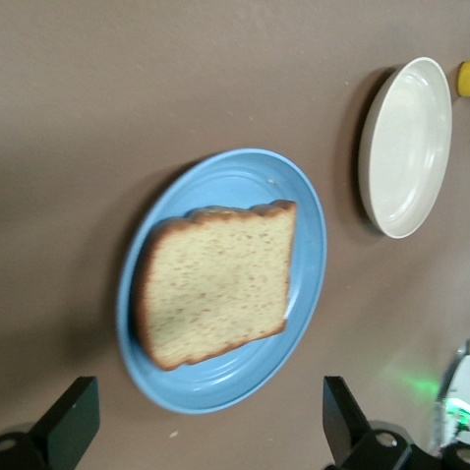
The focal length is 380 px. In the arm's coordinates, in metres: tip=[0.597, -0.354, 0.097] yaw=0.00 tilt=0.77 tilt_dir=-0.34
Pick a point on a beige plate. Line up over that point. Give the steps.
Beige plate: pixel (404, 148)
Going straight down, the gripper lands at: (120, 313)
Gap right in the image ≈ 0.373 m
Gap up in the image ≈ 0.067 m
Image right, in the arm's axes = (cos(yaw), sin(yaw)) = (cos(0.00), sin(0.00)) = (1.000, 0.000)
Image up, in the arm's axes = (-sin(yaw), cos(yaw)) = (0.000, 1.000)
Move = gap right * image right + gap up * image up = 0.373 * (1.000, 0.000) + 0.067 * (0.000, 1.000) = (0.373, 0.067) m
Target = tip + move = (0.597, -0.354) + (0.373, 0.067) = (0.970, -0.287) m
Length of the move = sqrt(0.373^2 + 0.067^2) = 0.379 m
Already lined up (within 0.02 m)? 0.379 >= 0.02, so no
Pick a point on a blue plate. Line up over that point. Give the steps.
Blue plate: pixel (301, 211)
Going straight down, the gripper lands at: (120, 313)
Gap right in the image ≈ 0.168 m
Gap up in the image ≈ 0.031 m
Image right, in the arm's axes = (cos(yaw), sin(yaw)) = (cos(0.00), sin(0.00)) = (1.000, 0.000)
Image up, in the arm's axes = (-sin(yaw), cos(yaw)) = (0.000, 1.000)
Move = gap right * image right + gap up * image up = 0.168 * (1.000, 0.000) + 0.031 * (0.000, 1.000) = (0.168, 0.031) m
Target = tip + move = (0.597, -0.354) + (0.168, 0.031) = (0.765, -0.323) m
Length of the move = sqrt(0.168^2 + 0.031^2) = 0.171 m
Already lined up (within 0.02 m)? 0.171 >= 0.02, so no
